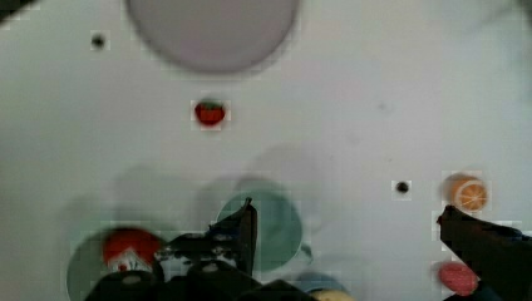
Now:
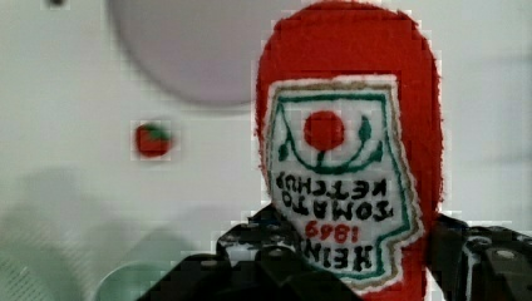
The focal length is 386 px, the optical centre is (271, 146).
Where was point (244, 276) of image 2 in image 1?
on the gripper
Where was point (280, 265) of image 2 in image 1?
on the gripper
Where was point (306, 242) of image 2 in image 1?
moved
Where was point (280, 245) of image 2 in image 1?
on the gripper
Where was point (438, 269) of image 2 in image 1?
on the gripper
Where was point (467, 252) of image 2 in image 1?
on the gripper
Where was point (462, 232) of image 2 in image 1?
on the gripper
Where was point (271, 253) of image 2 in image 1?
on the gripper
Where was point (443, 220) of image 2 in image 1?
on the gripper
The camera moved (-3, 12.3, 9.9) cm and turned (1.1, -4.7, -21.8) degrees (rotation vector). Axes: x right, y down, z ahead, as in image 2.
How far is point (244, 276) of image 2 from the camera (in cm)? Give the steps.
Same point in image 1: it moves with the camera, so can't triangulate
Estimated depth: about 10.7 cm
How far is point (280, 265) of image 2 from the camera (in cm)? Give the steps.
Same point in image 1: it moves with the camera, so can't triangulate
Estimated depth: about 10.4 cm
